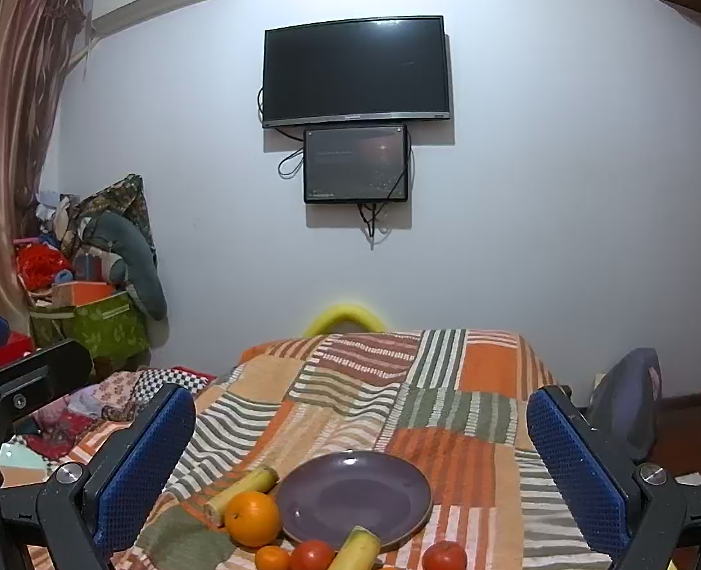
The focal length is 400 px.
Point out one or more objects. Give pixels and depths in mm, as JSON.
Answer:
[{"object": "chair", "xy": [627, 400], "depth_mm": 1192}, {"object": "empty purple plate", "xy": [354, 497], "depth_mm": 454}]

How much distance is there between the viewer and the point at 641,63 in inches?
46.23

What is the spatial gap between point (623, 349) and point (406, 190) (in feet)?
3.860

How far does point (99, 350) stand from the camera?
140.3cm

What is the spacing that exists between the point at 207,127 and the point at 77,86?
1027 millimetres

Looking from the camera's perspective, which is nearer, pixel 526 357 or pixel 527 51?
pixel 526 357

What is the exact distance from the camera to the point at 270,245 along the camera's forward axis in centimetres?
161.4

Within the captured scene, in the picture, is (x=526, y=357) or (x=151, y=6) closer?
(x=526, y=357)

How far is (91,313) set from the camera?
4.526 ft

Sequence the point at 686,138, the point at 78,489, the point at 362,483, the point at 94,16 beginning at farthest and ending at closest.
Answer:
1. the point at 94,16
2. the point at 686,138
3. the point at 362,483
4. the point at 78,489

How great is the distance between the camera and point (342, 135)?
140.2cm

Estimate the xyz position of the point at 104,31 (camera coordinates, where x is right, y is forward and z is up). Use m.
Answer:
(-1.398, 1.575, 1.422)

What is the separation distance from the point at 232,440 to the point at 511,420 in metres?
0.464

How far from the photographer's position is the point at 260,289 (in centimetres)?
165.7

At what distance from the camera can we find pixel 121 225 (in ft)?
5.123

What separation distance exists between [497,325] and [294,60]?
1.332m

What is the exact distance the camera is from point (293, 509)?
16.81 inches

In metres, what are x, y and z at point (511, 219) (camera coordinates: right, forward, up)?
(0.620, 1.426, 0.250)
